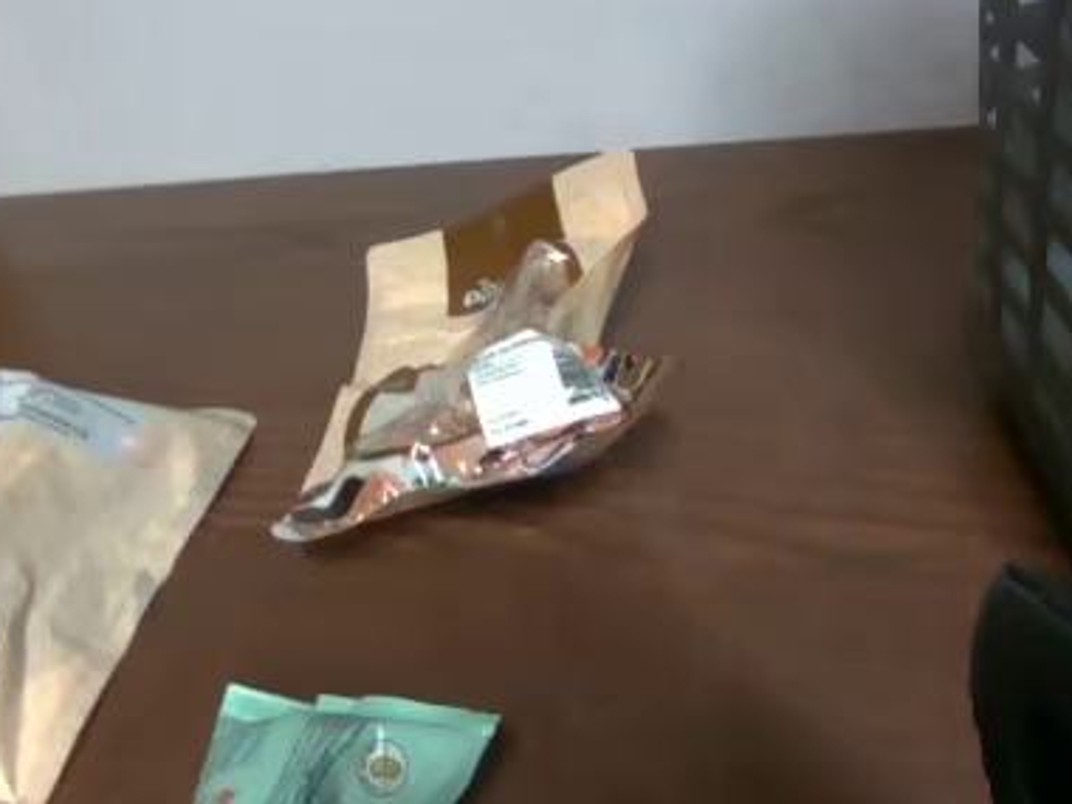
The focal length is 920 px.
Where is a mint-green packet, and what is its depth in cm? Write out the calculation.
Location: (337, 751)
Edge pixels: (210, 746), (486, 746)
Span in pixels = 486 - 210 = 276 px
Real span ~ 7.6 cm
Depth = focal length * real span / span in pixels = 920 * 7.6 / 276 = 25.3 cm
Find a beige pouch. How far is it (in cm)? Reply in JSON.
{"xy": [55, 500], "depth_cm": 34.8}
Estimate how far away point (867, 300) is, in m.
0.425
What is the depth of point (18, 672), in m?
0.307
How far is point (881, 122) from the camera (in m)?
0.575
